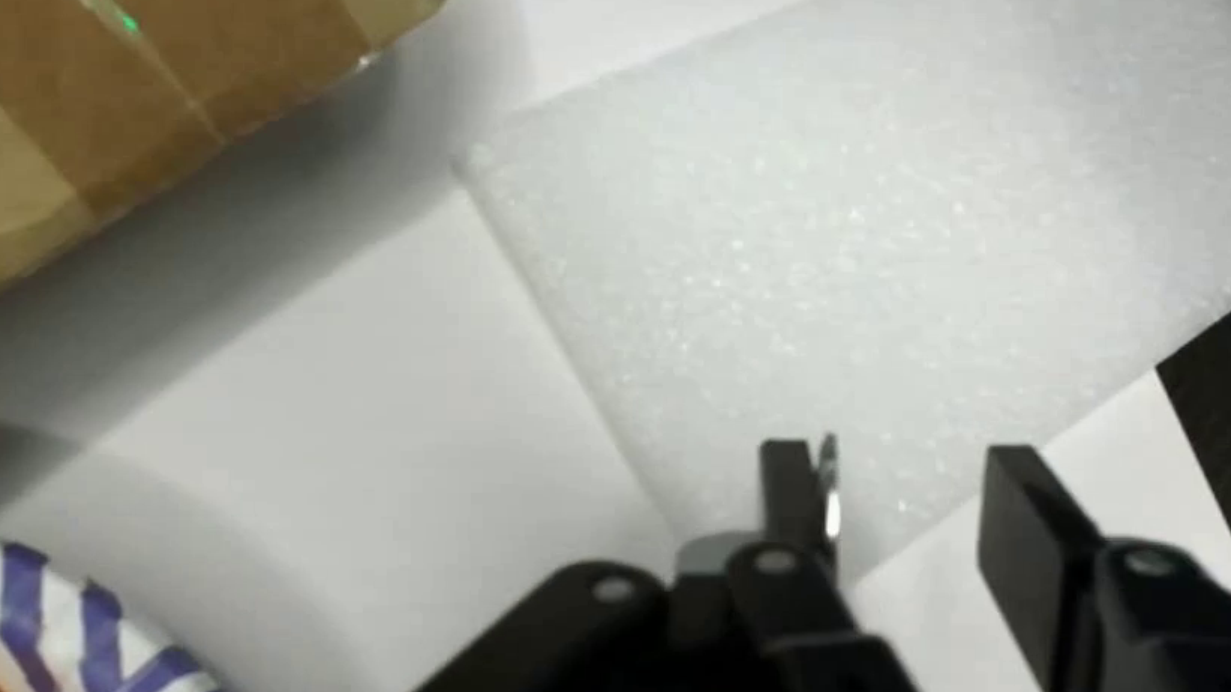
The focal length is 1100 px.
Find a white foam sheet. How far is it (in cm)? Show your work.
Position in the image: (876, 225)
Edge pixels: (807, 2), (1078, 415)
Size in the image = sqrt((1078 - 807)^2 + (415 - 2)^2) = 494 px
True size ≈ 11.6 cm
Distance = focal length * true size / size in the image = 1100 * 11.6 / 494 = 25.8 cm
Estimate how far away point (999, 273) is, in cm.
24.6
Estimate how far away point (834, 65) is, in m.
0.258
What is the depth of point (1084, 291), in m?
0.252
